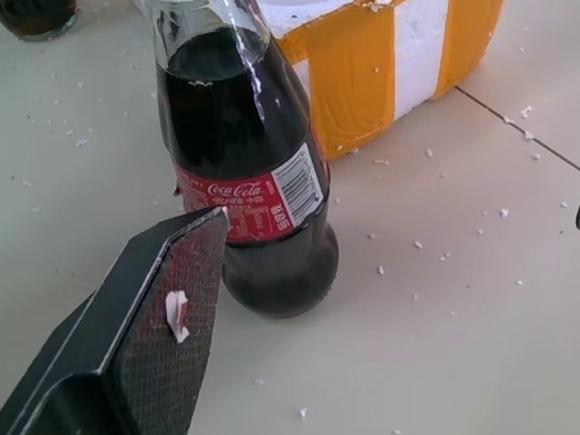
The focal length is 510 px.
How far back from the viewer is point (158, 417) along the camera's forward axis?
0.228ft

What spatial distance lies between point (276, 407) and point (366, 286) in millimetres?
72

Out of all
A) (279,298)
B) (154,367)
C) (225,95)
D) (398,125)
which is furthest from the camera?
(398,125)

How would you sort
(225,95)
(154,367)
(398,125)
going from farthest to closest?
(398,125) > (225,95) > (154,367)

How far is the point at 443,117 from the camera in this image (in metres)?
0.313

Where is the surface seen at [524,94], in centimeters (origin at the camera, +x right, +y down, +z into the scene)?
(15.4, -8.1, 31.7)

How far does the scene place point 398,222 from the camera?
10.85 inches

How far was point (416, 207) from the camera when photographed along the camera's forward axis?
28.0 centimetres

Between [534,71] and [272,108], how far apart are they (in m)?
0.248

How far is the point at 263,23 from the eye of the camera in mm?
152

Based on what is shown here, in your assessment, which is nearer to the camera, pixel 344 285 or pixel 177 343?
pixel 177 343

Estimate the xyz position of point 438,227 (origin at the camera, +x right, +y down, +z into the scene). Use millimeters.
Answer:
(81, 6, 272)

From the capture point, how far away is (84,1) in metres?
0.422

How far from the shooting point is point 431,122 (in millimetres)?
311

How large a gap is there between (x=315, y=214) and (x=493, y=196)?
5.46 inches

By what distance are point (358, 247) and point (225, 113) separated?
5.46 inches

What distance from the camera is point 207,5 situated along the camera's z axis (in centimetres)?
13.4

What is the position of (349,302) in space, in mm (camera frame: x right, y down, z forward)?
(30, 42, 252)

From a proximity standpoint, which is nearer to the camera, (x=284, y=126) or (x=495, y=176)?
(x=284, y=126)

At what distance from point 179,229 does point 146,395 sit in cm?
2.8

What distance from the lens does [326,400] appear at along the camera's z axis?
22.8 cm

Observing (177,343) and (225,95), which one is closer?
(177,343)
